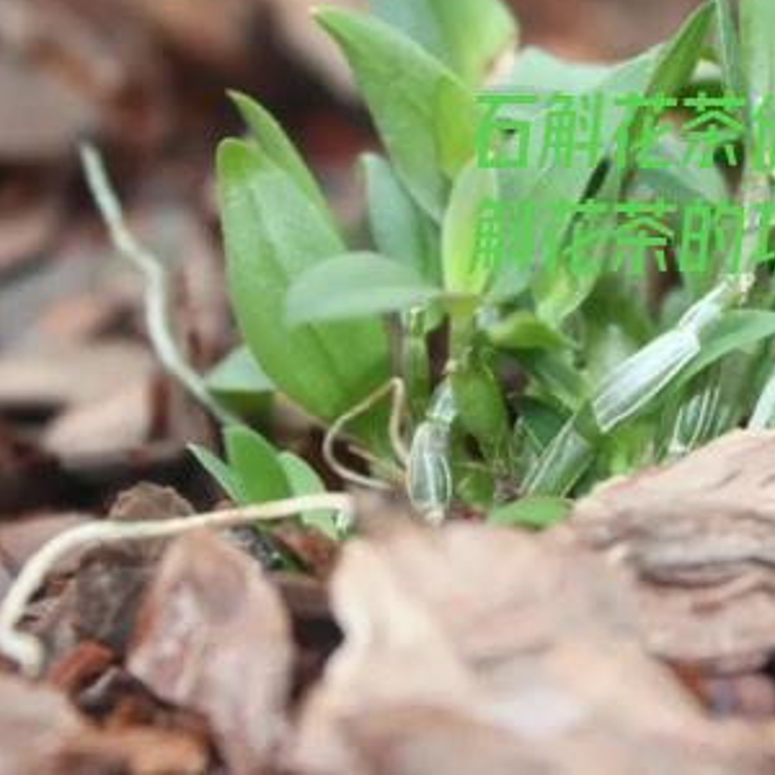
[INFO] breadth of the thick green leaf at (272, 269): 0.014 metres
[INFO] the thin wiry root at (125, 533) ↔ the small seedling at (587, 197) distance: 0.069 metres
[INFO] the thick green leaf at (272, 269) estimated length: 0.033 metres
